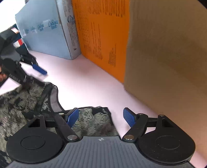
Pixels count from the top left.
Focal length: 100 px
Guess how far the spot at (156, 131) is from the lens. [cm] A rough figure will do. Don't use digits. Six centimetres.
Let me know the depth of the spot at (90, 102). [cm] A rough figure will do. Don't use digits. Twenty centimetres.
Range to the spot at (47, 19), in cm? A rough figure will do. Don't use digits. Twenty centimetres.
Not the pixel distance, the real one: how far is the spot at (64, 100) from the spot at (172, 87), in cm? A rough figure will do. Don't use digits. Twenty-one centimetres.
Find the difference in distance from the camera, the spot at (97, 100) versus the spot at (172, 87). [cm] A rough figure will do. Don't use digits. Nine centimetres.
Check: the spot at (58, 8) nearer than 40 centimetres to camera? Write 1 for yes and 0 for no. 1
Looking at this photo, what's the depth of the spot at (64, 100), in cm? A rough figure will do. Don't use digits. Twenty-one centimetres.
